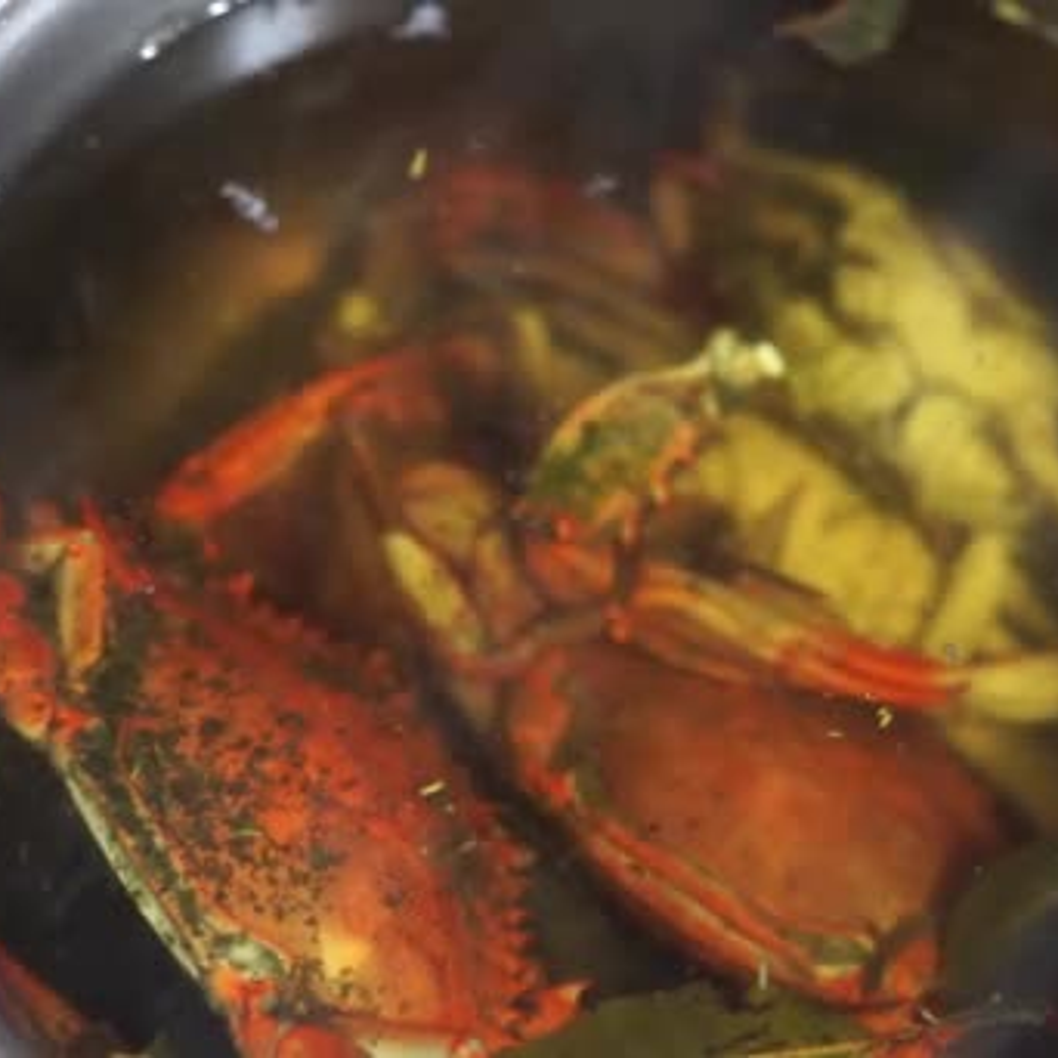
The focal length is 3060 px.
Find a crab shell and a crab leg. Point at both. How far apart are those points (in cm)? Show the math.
Crab shell: pixel (756, 815), depth ≈ 55.7 cm
Crab leg: pixel (774, 641), depth ≈ 57.1 cm
Difference in the image plane ≈ 3.1 cm
Depth difference = 57.1 - 55.7 = 1.4 cm
Straight-line distance = √(difference in the image plane² + depth difference²) = √(3.1² + 1.4²) = 3.4 cm
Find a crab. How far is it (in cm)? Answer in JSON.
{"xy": [932, 425], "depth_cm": 59.6}
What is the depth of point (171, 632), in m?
0.553
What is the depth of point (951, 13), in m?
0.617
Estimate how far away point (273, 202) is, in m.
0.593
